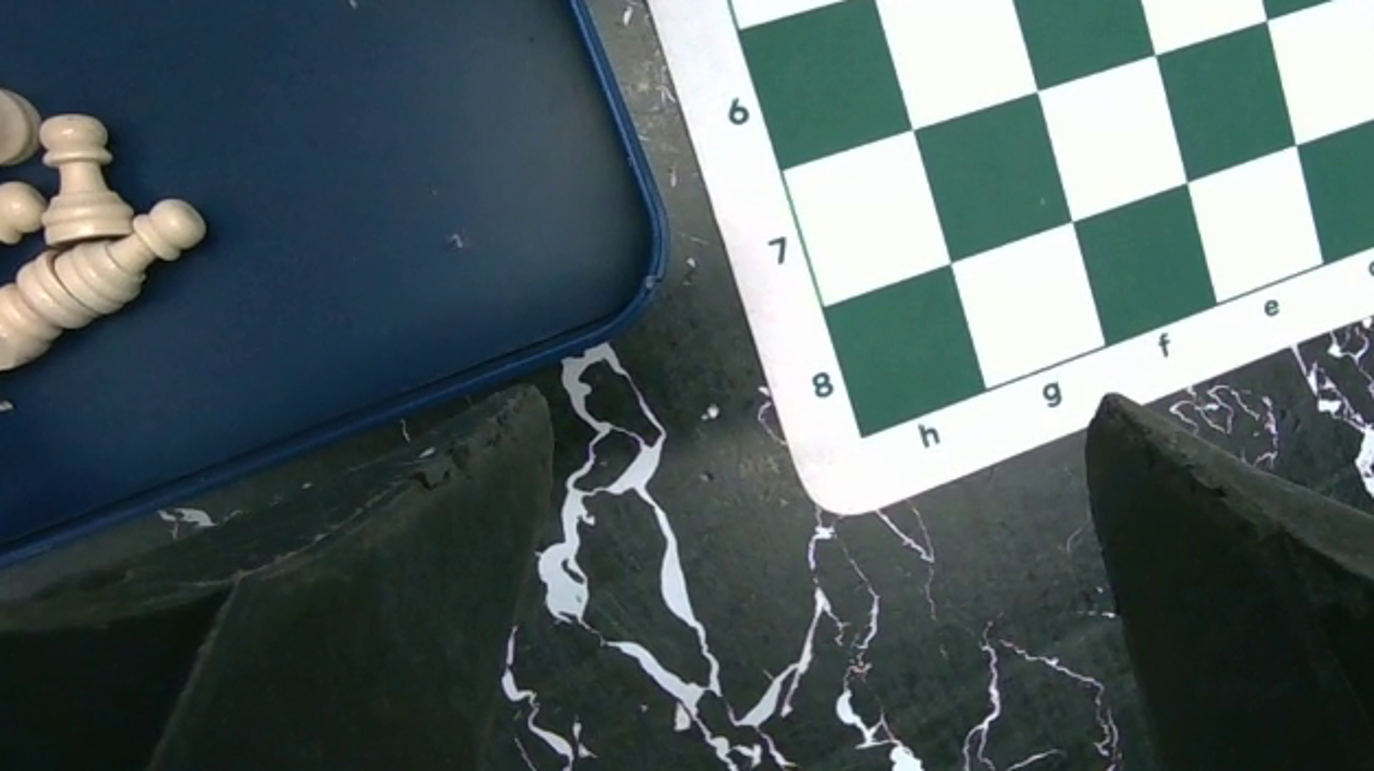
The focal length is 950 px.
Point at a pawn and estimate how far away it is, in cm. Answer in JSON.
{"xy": [90, 213], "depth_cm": 20.1}
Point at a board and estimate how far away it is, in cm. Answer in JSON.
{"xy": [1180, 53], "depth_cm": 26.5}
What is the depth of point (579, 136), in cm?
23.2
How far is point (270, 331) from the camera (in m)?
0.22
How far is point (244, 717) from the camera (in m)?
0.07
